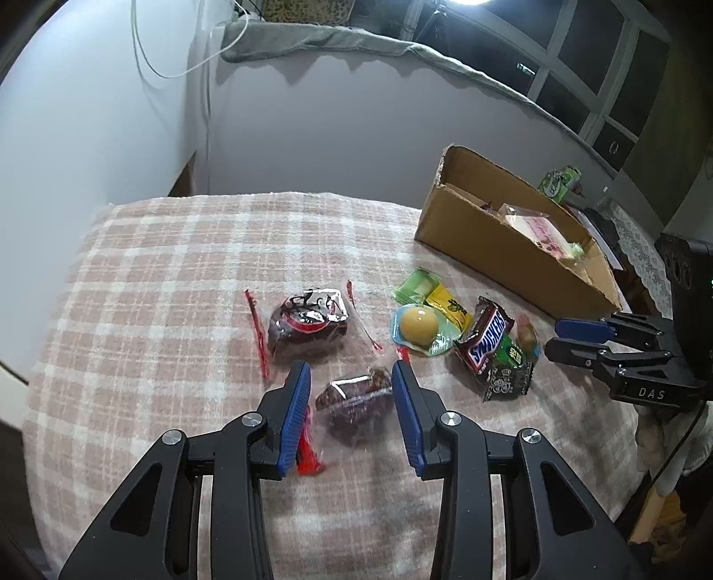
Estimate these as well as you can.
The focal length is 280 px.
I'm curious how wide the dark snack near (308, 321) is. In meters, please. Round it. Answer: 0.03 meters
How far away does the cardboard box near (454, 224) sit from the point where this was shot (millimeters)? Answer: 224 millimeters
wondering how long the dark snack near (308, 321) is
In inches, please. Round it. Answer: 2 inches
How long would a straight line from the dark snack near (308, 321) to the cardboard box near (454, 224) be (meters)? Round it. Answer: 0.16 meters
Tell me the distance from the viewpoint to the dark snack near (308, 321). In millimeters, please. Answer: 148 millimeters
